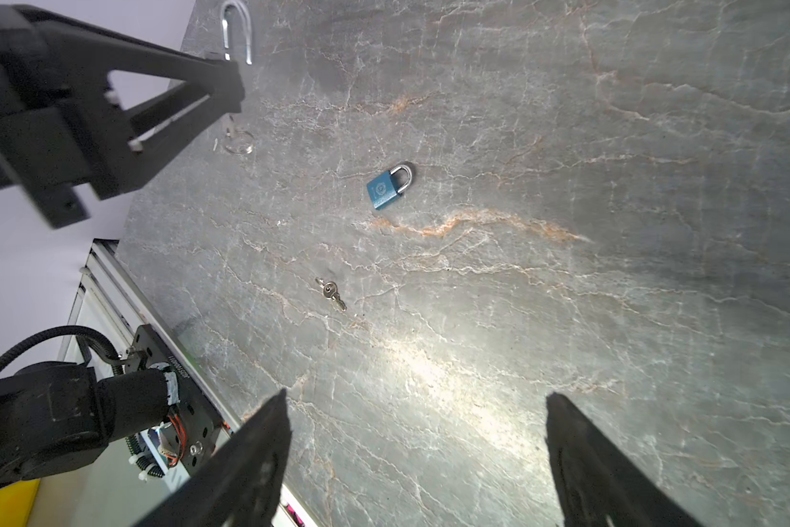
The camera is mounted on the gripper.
1. Determine whether the key at (334,292) is down or up from the blue padlock at (385,190) in the image. Return JSON.
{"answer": "down"}
2. Need to move the gripper toward the blue padlock at (385,190) — which way sideways should it go? Return JSON.
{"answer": "left"}
3. is the robot's hand on the left or right of the key at (334,292) in this shot? Return JSON.
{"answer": "right"}
